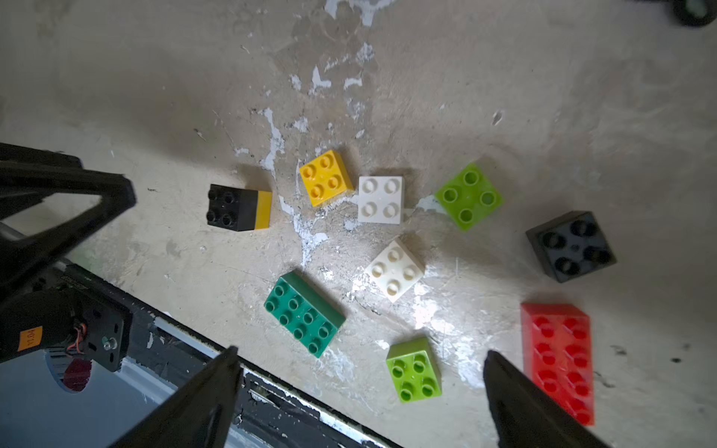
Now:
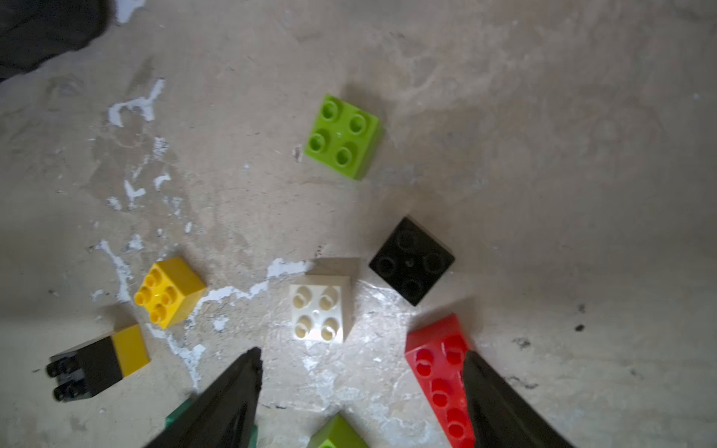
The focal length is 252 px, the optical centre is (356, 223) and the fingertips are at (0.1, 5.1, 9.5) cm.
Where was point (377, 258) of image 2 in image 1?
[553, 232]
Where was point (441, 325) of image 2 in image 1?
[563, 308]
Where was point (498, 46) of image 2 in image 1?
out of view
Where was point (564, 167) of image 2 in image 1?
out of view
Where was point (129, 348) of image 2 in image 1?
[263, 208]
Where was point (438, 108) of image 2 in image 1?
[650, 138]
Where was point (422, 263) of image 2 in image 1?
[593, 252]
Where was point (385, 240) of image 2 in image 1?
[547, 222]
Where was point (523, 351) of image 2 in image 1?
[616, 357]
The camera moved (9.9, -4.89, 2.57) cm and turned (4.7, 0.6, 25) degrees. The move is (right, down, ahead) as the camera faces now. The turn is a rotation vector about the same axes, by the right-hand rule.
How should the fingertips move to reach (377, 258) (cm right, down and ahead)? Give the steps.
Match in image 1: (553, 232)
Lens distortion: small
Without the rotation = (553, 232) rotated by (-4.7, -0.6, -25) degrees = (537, 169)
Disparity in x = 537 - 377 = 160 px
Pixels from centre = 537 - 356 = 181 px
Depth = (focal length * move right - pixels from centre * move ahead) / disparity = (252 * 9.9 - 181 * 2.57) / 160 = (2494.8 - 465.17) / 160 = 2029.63 / 160 = 12.7 cm
Right of the camera = (x - centre x) * depth / focal length = (377 - 356) * 12.7 / 252 = 1.1 cm
Down from the camera = (y - centre y) * depth / focal length = (258 - 223) * 12.7 / 252 = 1.8 cm
Offset = (right, down, depth) - fingertips = (1.1, 1.8, 12.7) - (0.1, 5.1, 9.5) = (1.0, -3.3, 3.2) cm
Between the fingers? no
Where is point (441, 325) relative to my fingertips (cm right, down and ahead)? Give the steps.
Match in image 1: (563, 308)
Lens distortion: small
Without the rotation = (563, 308) rotated by (-4.7, -0.6, -25) degrees = (583, 233)
Disparity in x = 583 - 441 = 142 px
Pixels from centre = 583 - 356 = 227 px
Depth = (focal length * move right - pixels from centre * move ahead) / disparity = (252 * 9.9 - 227 * 2.57) / 142 = (2494.8 - 583.39) / 142 = 1911.41 / 142 = 13.5 cm
Right of the camera ≈ 4.6 cm
Down from the camera ≈ 5.1 cm
Offset = (right, down, depth) - fingertips = (4.6, 5.1, 13.5) - (0.1, 5.1, 9.5) = (4.5, 0.0, 4.0) cm
Between the fingers? no
